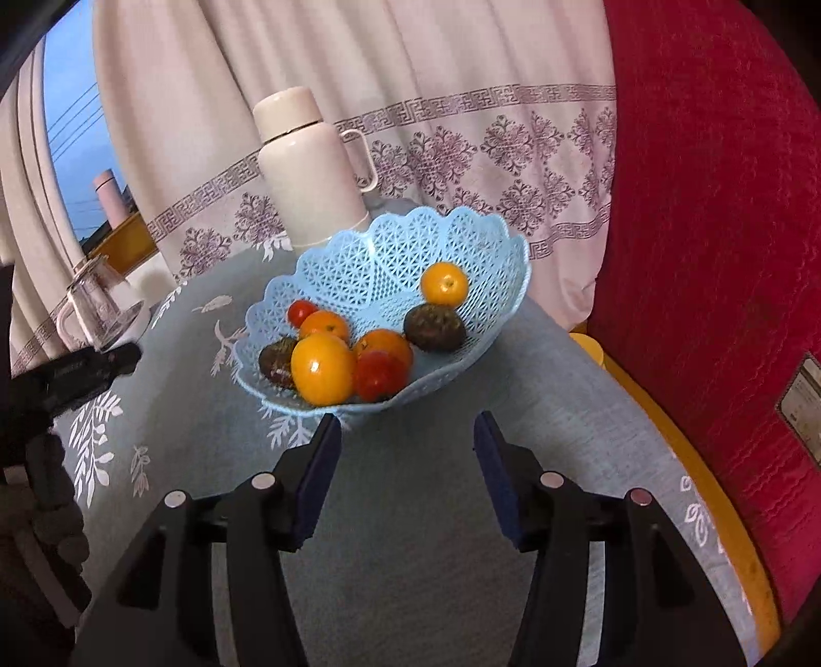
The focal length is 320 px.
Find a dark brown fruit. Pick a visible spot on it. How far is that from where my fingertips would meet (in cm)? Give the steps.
Where the fingertips would meet: pixel (409, 425), depth ≈ 12.9 cm
Dark brown fruit: pixel (434, 327), depth ≈ 19.7 cm
Forward = object depth − fingertip depth = 19.7 − 12.9 = 6.8 cm
Right of the fingertips ≈ 1.6 cm
Down from the fingertips ≈ -4.3 cm
Straight-line distance = √(forward² + right² + down²) = √(6.8² + 1.6² + (-4.3)²) = 8.2 cm
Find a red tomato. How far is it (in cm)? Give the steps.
Location: (380, 378)
Edge pixels: (355, 376), (407, 376)
Apparent size = 407 − 355 = 52 px
Real size ≈ 2.7 cm
Distance from the camera = focal length × real size ÷ apparent size = 320 × 2.7 ÷ 52 = 16.6 cm
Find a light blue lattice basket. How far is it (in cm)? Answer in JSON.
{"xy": [366, 276], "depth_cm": 29.7}
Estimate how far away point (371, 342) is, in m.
0.19
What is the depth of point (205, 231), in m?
0.57
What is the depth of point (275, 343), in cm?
19.9
